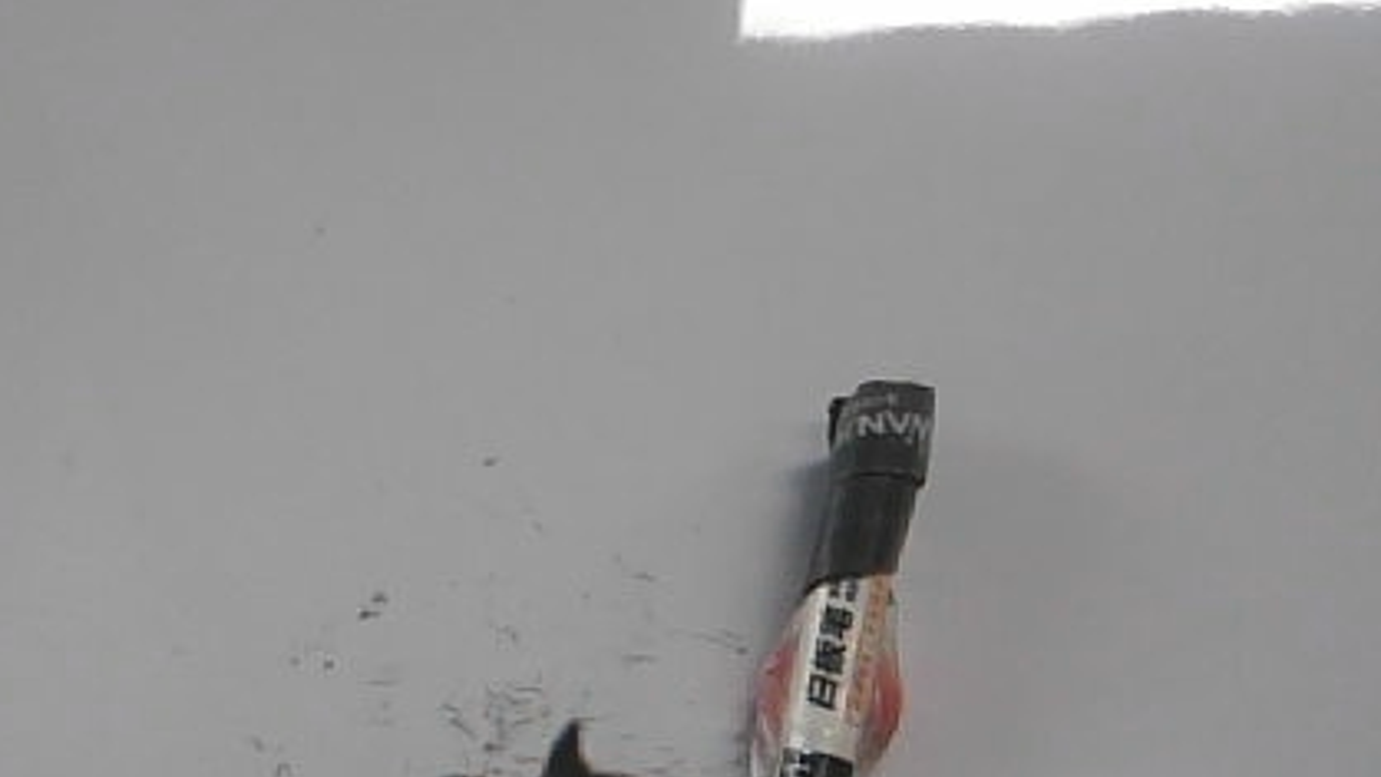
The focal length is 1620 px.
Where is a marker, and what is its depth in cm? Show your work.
Position in the image: (840, 686)
Opposite edges: (765, 663), (899, 678)
Apparent size = √((899 - 765)² + (678 - 663)²) = 135 px
Physical size ≈ 2.7 cm
Depth = focal length × physical size / apparent size = 1620 × 2.7 / 135 = 32.4 cm
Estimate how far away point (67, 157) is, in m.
0.383
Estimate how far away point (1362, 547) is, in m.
0.348
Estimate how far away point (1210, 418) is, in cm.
35.7
